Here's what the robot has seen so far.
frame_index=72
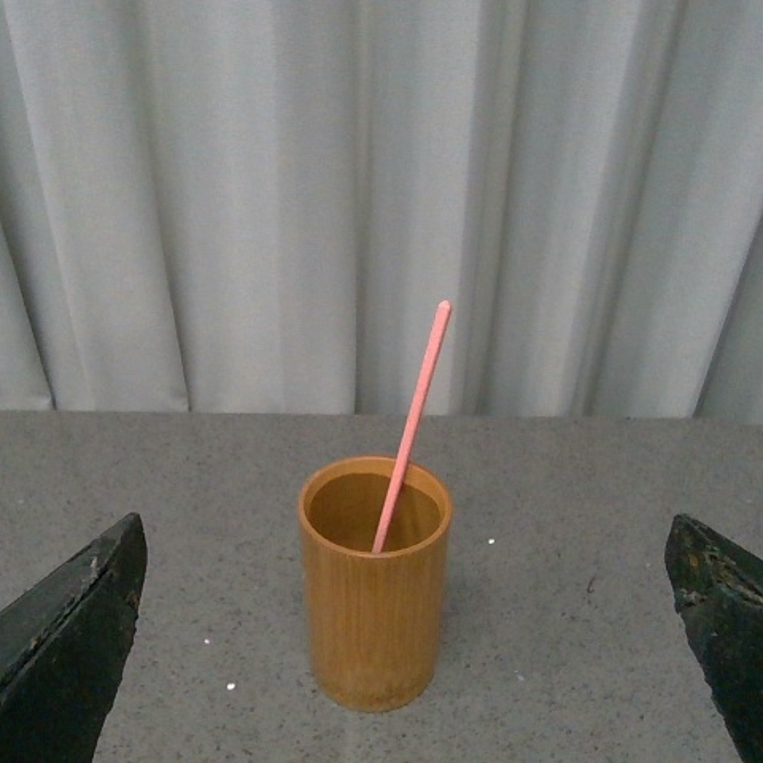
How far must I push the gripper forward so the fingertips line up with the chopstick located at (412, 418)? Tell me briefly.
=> 228 mm forward.
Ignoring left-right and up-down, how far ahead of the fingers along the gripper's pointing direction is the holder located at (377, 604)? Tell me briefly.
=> Something like 150 mm.
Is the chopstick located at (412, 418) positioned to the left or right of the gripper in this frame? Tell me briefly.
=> From what I can see, right.
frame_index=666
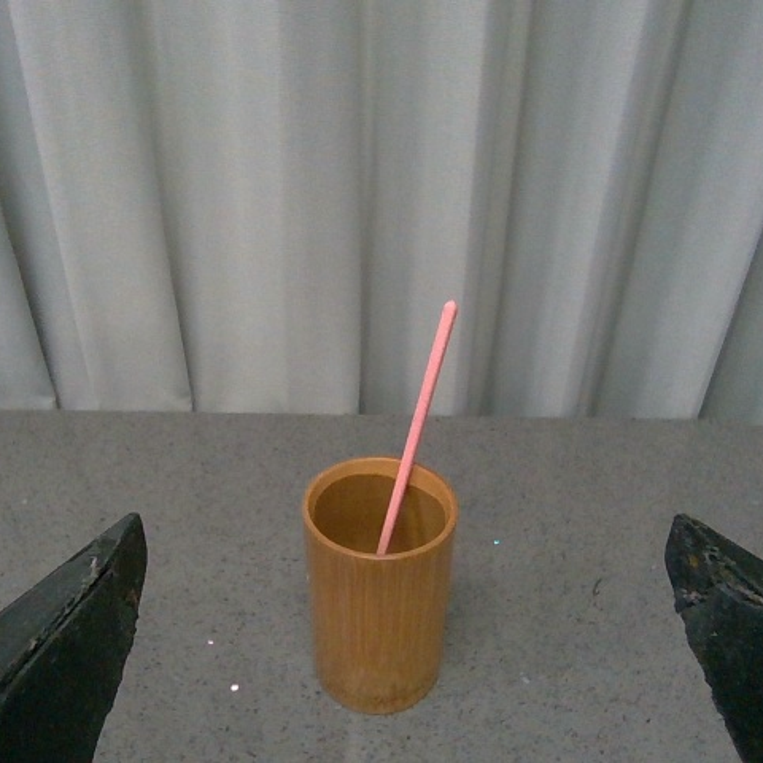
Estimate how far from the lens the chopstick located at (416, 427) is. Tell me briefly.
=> 356 mm or so.
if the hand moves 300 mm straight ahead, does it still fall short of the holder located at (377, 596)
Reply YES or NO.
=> NO
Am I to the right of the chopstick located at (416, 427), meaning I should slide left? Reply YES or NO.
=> NO
